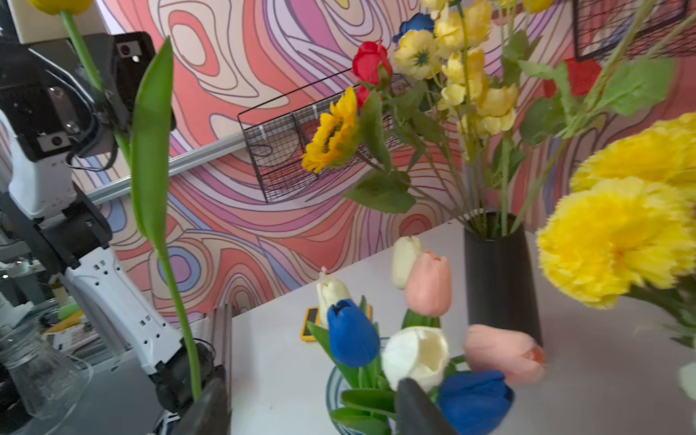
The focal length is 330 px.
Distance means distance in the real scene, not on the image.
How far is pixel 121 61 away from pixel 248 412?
1.811 feet

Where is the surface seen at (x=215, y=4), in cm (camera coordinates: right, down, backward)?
(-27.6, -41.1, -64.0)

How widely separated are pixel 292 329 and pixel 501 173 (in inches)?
19.57

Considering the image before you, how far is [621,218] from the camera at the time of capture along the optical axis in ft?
0.64

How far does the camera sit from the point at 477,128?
450 mm

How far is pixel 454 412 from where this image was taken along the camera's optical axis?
208 mm

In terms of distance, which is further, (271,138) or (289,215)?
(289,215)

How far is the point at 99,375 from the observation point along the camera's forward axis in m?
0.73

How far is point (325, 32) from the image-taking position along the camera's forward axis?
28.58 inches

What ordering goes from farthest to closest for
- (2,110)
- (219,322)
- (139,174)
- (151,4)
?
(219,322), (151,4), (2,110), (139,174)

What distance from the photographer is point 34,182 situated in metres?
0.37

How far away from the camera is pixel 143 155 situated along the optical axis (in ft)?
0.55

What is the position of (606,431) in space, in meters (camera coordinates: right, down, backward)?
(0.302, 0.236, -0.433)

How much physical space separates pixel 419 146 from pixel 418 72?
0.09 meters

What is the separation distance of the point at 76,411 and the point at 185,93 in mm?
678

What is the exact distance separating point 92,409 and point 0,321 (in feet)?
2.22

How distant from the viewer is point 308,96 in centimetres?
75.3

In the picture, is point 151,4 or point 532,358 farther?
point 151,4

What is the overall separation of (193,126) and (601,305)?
732mm

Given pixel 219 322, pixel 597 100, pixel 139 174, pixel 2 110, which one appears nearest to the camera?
pixel 139 174

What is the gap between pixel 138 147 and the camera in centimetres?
16.5

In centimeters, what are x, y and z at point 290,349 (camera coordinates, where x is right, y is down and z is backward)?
(-12.2, 25.0, -66.1)
